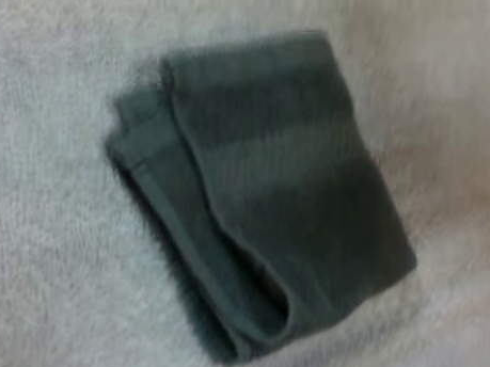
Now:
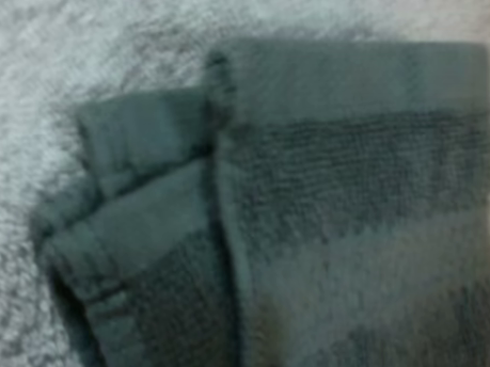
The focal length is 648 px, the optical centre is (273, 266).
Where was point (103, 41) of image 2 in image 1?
[122, 70]
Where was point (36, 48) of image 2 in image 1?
[95, 77]
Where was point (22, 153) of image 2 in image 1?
[97, 119]
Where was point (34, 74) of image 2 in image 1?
[95, 87]
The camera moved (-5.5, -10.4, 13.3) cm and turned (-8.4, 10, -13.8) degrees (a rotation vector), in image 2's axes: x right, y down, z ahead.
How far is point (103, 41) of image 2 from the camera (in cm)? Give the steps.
Match in image 1: (122, 70)
Lens distortion: small
Corrected for the turn = (122, 70) rotated by (8.4, -10, 13.8) degrees = (54, -102)
Parallax in y = -102 - 41 = -143 px
Pixels from centre = -102 - 266 = -368 px
Depth = (focal length * move down - pixels from centre * move ahead) / parallax = (648 * (-10.4) - (-368) * 13.3) / (-143) = (-6739.2 - (-4894.4)) / (-143) = -1844.8 / (-143) = 12.9 cm
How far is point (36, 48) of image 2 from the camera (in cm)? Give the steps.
Match in image 1: (95, 77)
Lens distortion: small
Corrected for the turn = (95, 77) rotated by (8.4, -10, 13.8) degrees = (22, -104)
Parallax in y = -104 - 48 = -152 px
Pixels from centre = -104 - 266 = -370 px
Depth = (focal length * move down - pixels from centre * move ahead) / parallax = (648 * (-10.4) - (-370) * 13.3) / (-152) = (-6739.2 - (-4921)) / (-152) = -1818.2 / (-152) = 12.0 cm
